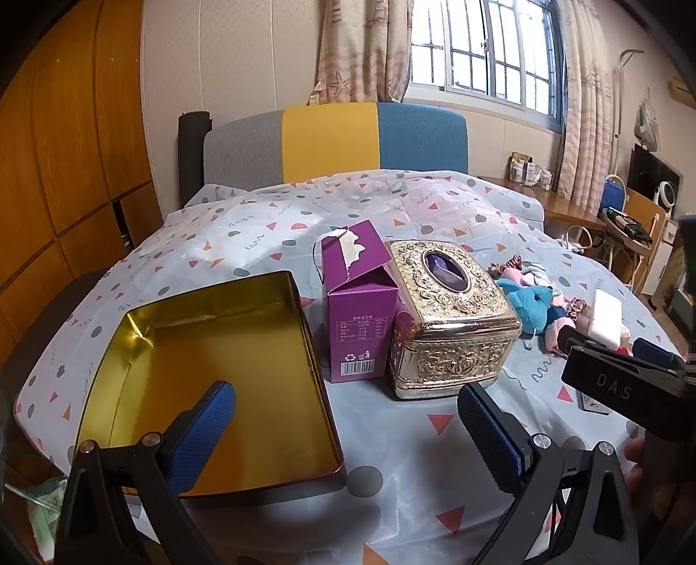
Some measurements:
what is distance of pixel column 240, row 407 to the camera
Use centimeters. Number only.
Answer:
25.0
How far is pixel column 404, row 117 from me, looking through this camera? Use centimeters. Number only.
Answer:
85.5
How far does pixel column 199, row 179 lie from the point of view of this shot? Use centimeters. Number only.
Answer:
100.9
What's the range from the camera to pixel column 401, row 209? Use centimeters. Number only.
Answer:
69.1
